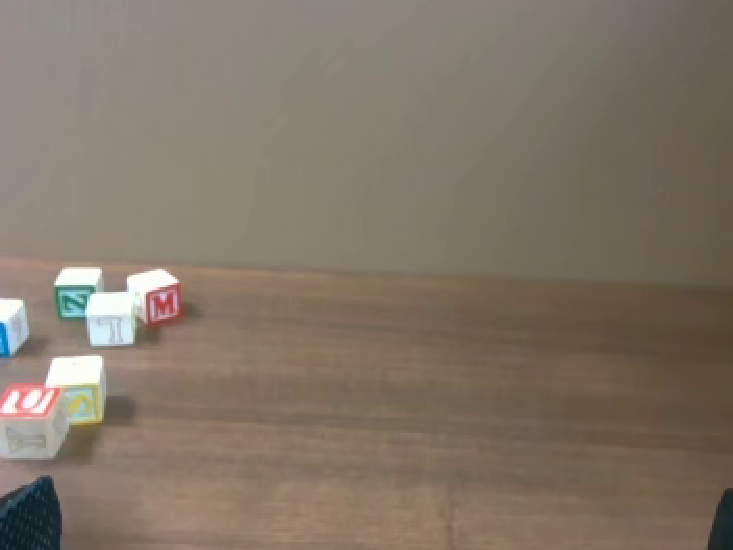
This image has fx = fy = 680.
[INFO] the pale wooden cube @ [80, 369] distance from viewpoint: 41 cm
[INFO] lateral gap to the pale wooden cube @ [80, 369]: Left: 19 cm
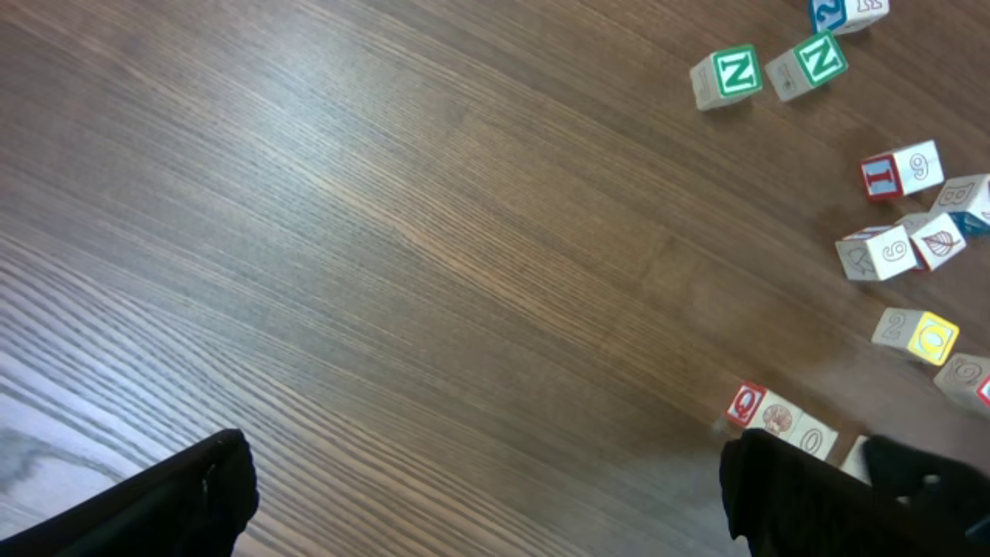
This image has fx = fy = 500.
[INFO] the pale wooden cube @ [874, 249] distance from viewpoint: 33 cm
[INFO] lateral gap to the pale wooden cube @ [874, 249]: Right: 25 cm
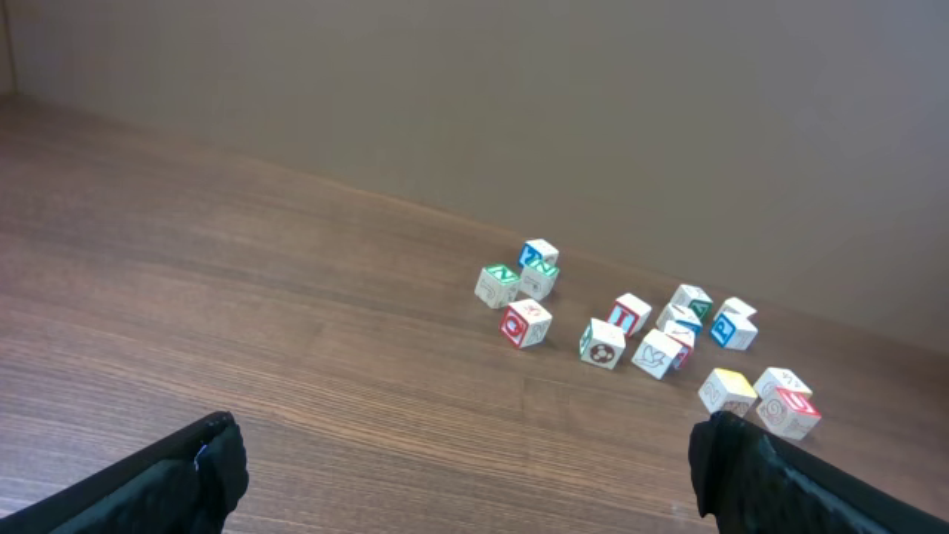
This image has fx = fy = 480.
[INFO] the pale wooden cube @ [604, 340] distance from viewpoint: 42 cm
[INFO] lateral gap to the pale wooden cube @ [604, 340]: Right: 11 cm
